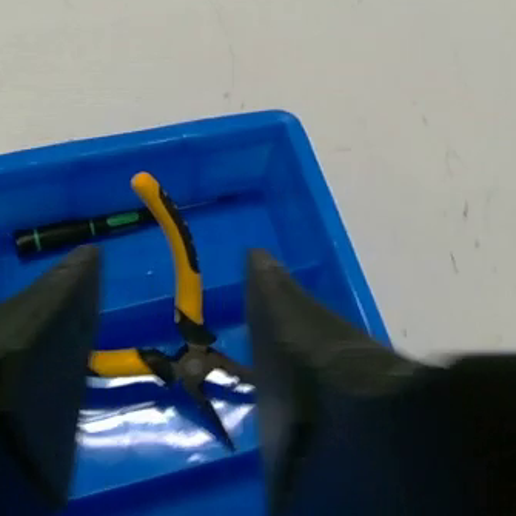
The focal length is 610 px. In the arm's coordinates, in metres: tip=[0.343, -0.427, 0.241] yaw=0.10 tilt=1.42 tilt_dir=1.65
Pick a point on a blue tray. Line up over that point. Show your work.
Blue tray: at (153, 478)
Spot straight below the gripper: (133, 424)
Gap right in the image ≈ 0.011 m
Gap up in the image ≈ -0.029 m
Image right, in the arm's axes = (cos(yaw), sin(yaw)) = (cos(0.10), sin(0.10)) = (0.995, 0.100)
Image up, in the arm's axes = (-sin(yaw), cos(yaw)) = (-0.100, 0.995)
Move = gap right * image right + gap up * image up = 0.011 * (0.995, 0.100) + (-0.029) * (-0.100, 0.995) = (0.014, -0.028) m
New position = tip + move = (0.343, -0.427) + (0.014, -0.028) = (0.357, -0.455) m
Distance to move = sqrt(0.014^2 + (-0.028)^2) = 0.031 m
Lined up to begin with (within 0.02 m)? 0.031 >= 0.02, so no
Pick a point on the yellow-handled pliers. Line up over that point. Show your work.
Yellow-handled pliers: at (191, 364)
Spot straight below the gripper: (133, 424)
Gap right in the image ≈ 0.027 m
Gap up in the image ≈ 0.023 m
Image right, in the arm's axes = (cos(yaw), sin(yaw)) = (cos(0.10), sin(0.10)) = (0.995, 0.100)
Image up, in the arm's axes = (-sin(yaw), cos(yaw)) = (-0.100, 0.995)
Move = gap right * image right + gap up * image up = 0.027 * (0.995, 0.100) + 0.023 * (-0.100, 0.995) = (0.025, 0.026) m
New position = tip + move = (0.343, -0.427) + (0.025, 0.026) = (0.368, -0.401) m
Distance to move = sqrt(0.025^2 + 0.026^2) = 0.036 m
Lined up to begin with (within 0.02 m)? 0.036 >= 0.02, so no
